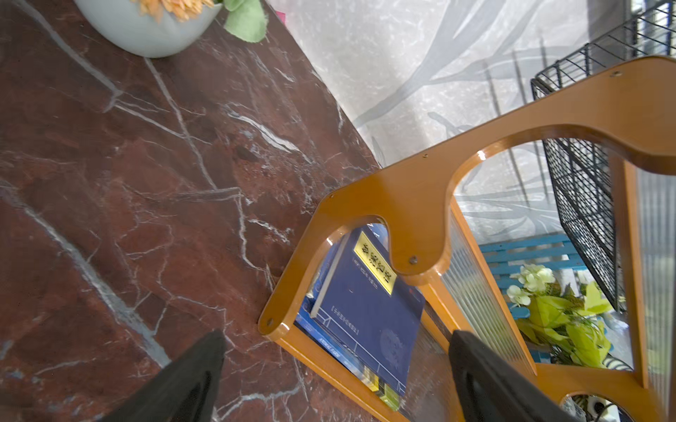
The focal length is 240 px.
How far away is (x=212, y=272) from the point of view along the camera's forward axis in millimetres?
208

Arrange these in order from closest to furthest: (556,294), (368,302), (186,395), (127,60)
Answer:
(186,395)
(127,60)
(368,302)
(556,294)

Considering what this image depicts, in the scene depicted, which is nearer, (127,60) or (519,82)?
(127,60)

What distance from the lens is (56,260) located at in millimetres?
143

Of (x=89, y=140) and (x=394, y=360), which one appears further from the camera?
(x=394, y=360)

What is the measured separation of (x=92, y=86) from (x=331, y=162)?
272 millimetres

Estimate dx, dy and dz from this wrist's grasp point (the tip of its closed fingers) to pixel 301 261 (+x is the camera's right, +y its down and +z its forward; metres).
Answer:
(-0.036, 0.000, 0.150)

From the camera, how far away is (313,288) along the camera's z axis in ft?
0.757

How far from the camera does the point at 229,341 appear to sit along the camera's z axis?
0.204 m

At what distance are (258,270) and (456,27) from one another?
0.425 m

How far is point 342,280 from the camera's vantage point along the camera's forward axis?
260mm

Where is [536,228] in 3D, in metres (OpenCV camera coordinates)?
(0.500, 0.043, 0.590)

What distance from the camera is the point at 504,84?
1.289 ft

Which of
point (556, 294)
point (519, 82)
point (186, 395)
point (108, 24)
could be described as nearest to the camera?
point (186, 395)

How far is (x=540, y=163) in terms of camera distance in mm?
473

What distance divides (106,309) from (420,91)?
0.488 metres

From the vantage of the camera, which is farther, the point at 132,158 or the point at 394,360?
the point at 394,360

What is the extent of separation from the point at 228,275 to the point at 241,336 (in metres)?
0.052

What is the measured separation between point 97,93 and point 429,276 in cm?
27.0

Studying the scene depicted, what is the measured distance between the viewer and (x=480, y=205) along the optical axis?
0.584m

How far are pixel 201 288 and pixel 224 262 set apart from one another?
28mm

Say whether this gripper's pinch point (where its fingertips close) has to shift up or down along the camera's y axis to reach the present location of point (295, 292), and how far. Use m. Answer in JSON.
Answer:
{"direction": "down", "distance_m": 0.021}

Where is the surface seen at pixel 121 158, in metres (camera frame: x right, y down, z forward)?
(-0.162, -0.036, 0.178)

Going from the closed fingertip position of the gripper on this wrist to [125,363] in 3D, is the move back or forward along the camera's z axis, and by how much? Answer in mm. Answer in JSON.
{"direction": "forward", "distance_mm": 58}

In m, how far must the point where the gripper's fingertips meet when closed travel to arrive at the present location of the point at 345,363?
0.197

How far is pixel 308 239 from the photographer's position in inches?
10.41

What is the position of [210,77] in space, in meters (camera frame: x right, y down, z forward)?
(-0.135, -0.132, 0.253)
